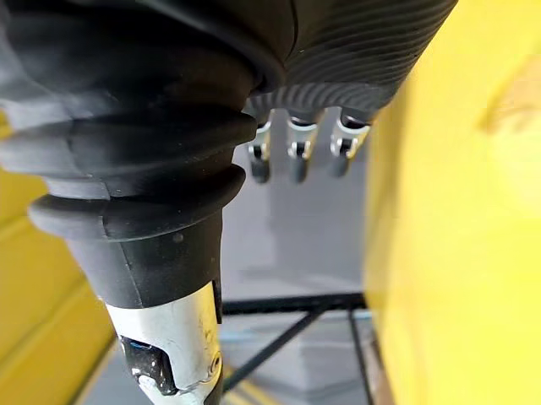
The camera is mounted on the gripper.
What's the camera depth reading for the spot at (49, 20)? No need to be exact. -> roughly 38 millimetres
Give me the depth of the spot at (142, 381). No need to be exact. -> roughly 90 millimetres
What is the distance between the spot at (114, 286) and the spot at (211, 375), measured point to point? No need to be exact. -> roughly 59 millimetres
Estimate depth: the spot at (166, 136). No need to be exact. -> roughly 51 millimetres
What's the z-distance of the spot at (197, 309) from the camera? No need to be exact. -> roughly 85 millimetres
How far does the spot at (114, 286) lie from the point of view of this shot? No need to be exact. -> roughly 71 millimetres
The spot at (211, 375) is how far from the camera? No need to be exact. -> roughly 102 millimetres
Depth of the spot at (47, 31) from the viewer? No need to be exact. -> roughly 38 millimetres
